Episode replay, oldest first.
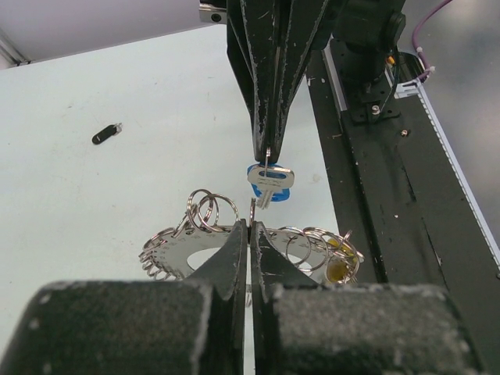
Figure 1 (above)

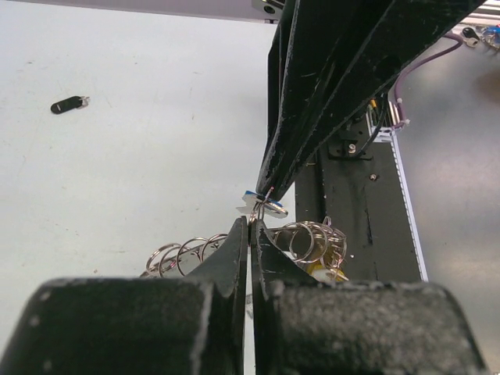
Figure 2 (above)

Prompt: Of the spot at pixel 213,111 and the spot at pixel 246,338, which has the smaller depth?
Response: the spot at pixel 246,338

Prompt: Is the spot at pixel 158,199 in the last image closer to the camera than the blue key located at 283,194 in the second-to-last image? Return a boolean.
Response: false

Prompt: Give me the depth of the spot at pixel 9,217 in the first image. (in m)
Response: 0.496 metres

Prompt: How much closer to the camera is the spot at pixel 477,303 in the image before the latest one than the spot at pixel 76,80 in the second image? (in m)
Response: 0.199 metres

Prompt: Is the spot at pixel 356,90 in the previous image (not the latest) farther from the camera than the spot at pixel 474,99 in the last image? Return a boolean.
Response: false

